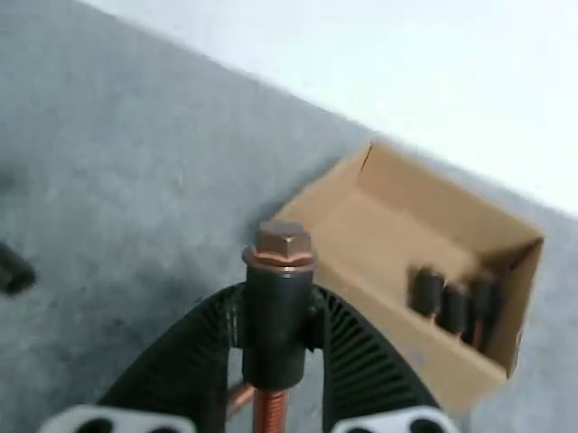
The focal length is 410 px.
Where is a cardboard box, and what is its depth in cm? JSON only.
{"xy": [382, 216], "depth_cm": 35.6}
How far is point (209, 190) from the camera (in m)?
0.33
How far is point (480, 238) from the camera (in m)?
0.34
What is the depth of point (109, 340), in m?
0.22
